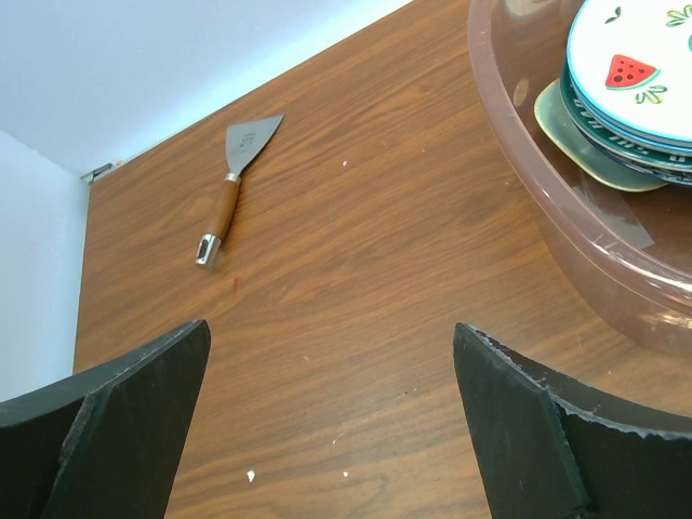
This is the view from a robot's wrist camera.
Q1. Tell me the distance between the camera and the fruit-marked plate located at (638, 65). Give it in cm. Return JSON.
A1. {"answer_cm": 30.6}

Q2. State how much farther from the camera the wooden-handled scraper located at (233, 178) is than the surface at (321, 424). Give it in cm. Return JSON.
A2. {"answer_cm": 15.0}

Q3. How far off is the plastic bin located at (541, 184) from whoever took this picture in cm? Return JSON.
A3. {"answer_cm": 20.0}

